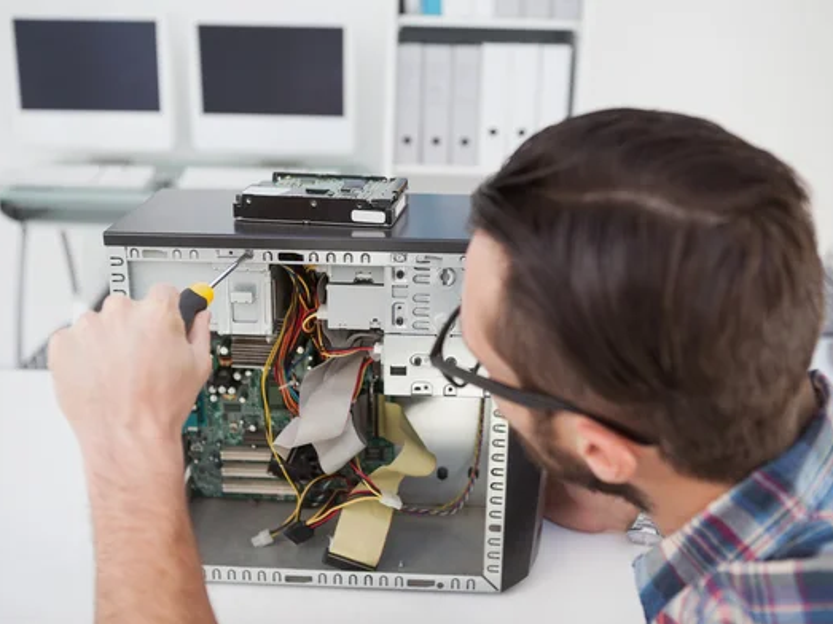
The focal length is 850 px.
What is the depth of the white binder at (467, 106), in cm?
243.0
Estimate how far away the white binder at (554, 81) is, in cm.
240.8
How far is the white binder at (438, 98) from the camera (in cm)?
243.0
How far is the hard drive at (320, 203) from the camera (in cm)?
87.3
